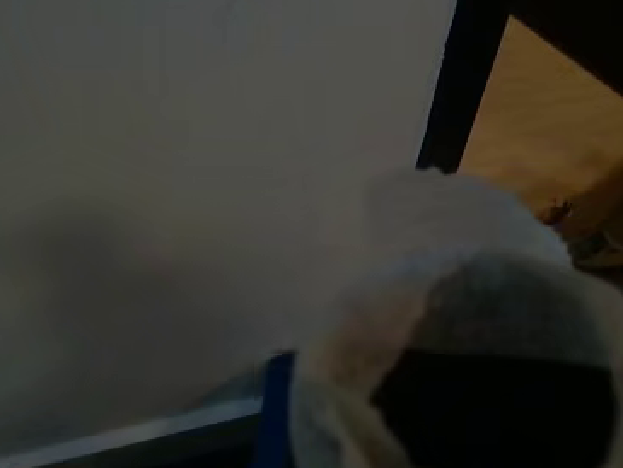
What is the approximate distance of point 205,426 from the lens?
65.9cm

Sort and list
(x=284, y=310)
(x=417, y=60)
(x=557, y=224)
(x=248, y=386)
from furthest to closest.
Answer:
(x=557, y=224) > (x=248, y=386) > (x=284, y=310) > (x=417, y=60)

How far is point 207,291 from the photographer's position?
495mm

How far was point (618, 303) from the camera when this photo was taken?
0.271 feet

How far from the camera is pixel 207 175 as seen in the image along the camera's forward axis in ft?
1.307

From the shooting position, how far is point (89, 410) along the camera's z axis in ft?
1.950

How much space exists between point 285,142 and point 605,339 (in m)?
0.324

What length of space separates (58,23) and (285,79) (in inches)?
4.24

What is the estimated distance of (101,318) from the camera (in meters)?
0.485

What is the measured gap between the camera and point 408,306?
0.289 ft

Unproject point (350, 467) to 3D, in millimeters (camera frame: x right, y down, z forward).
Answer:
(4, 24, 74)

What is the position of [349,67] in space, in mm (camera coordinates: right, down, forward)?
(20, -87, 360)

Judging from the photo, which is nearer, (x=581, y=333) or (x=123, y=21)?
(x=581, y=333)

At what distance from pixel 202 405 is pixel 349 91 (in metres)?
0.378

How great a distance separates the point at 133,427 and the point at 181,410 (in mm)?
43

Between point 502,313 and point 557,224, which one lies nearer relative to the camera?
point 502,313

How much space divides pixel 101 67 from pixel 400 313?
10.60 inches

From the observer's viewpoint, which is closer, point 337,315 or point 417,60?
point 337,315

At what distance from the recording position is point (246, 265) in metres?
0.483

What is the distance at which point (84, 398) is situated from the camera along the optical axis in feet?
1.883

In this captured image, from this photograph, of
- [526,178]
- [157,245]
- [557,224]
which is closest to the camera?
[157,245]

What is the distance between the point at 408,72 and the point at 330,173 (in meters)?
0.084

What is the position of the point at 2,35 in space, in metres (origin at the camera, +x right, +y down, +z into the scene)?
(-0.124, -0.081, 0.296)
